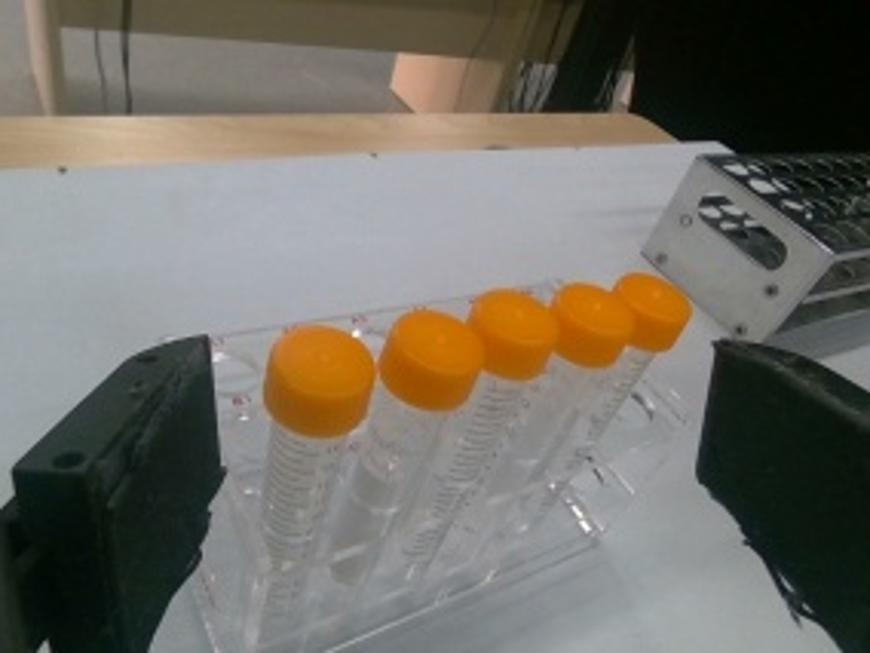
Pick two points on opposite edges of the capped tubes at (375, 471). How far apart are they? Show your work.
Actual size ≈ 6.4 cm
Edges: (331, 560), (453, 316)
Size in pixels = √((453 − 331)² + (560 − 316)²) = 273 px
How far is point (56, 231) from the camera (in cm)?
32.4
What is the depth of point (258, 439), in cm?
17.4
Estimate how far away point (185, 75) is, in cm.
210.5
